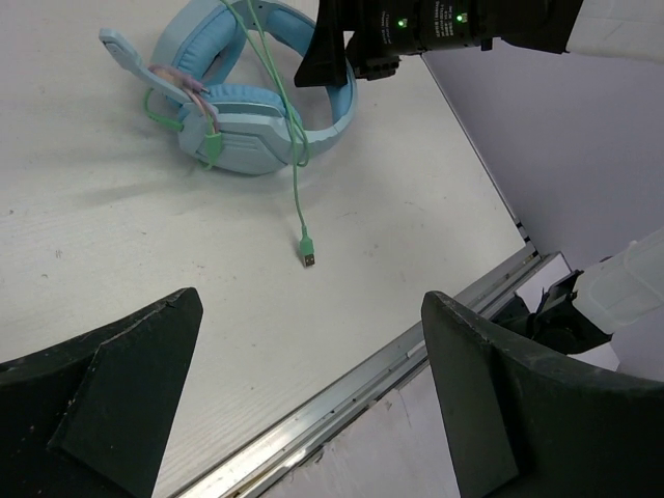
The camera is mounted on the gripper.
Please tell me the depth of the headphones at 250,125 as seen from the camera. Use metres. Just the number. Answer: 0.351
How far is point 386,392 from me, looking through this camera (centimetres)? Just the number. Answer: 43.8
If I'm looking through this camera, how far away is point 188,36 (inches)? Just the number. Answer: 13.7
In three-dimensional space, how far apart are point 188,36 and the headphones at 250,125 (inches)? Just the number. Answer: 3.7
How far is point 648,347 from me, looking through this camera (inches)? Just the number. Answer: 27.0
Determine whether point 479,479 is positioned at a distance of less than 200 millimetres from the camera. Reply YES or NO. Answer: YES.
